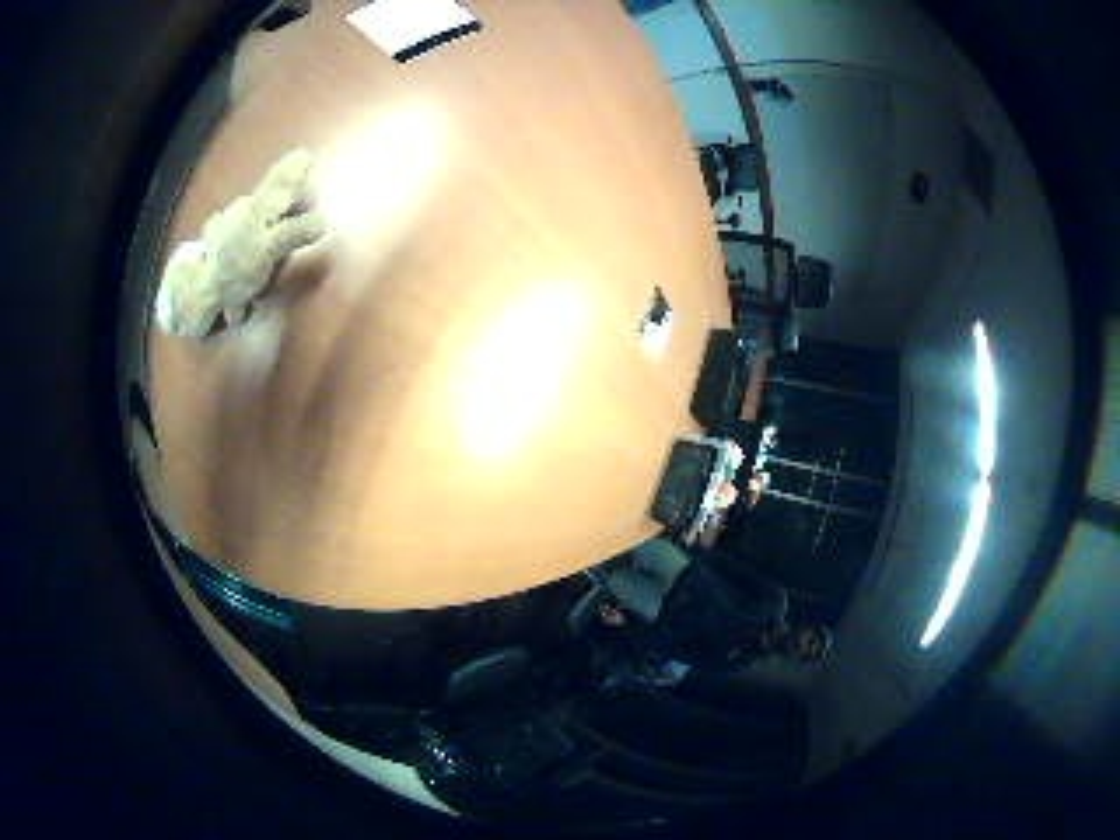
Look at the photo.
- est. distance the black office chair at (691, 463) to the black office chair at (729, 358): 46 cm
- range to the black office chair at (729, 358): 102 cm
